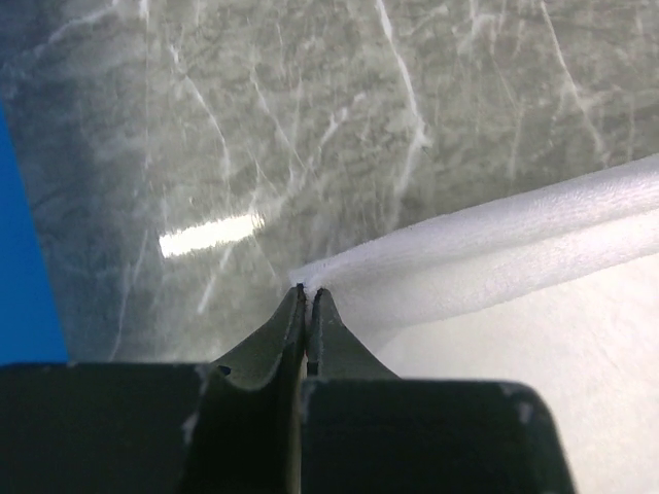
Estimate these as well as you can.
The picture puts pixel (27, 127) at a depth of 0.23 m.
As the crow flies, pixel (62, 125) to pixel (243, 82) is 0.11 m.
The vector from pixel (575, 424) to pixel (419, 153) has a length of 0.21 m.
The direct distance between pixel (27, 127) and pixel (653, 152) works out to 0.40 m.
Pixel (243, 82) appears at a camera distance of 0.24 m.
